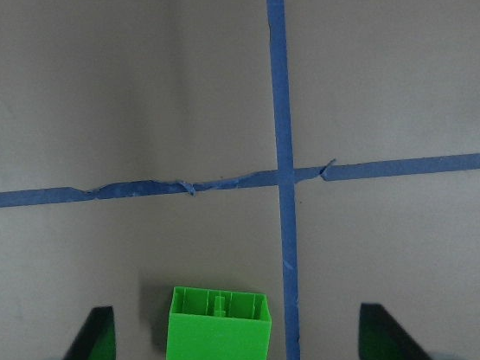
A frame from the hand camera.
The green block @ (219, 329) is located 3.6 in from the end effector's fingertips.
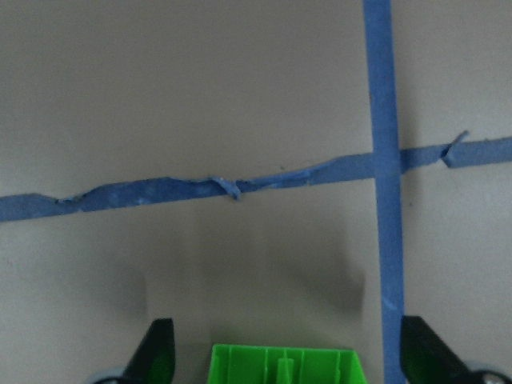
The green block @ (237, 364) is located 1.0 in from the end effector's fingertips.
